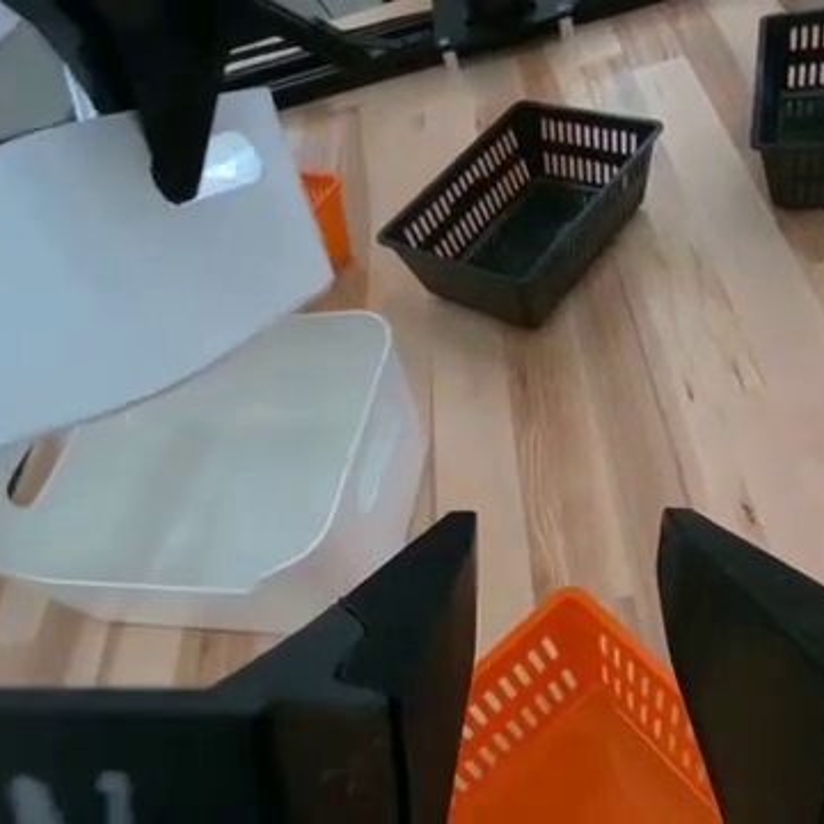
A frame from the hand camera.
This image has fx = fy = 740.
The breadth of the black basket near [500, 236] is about 0.16 m.
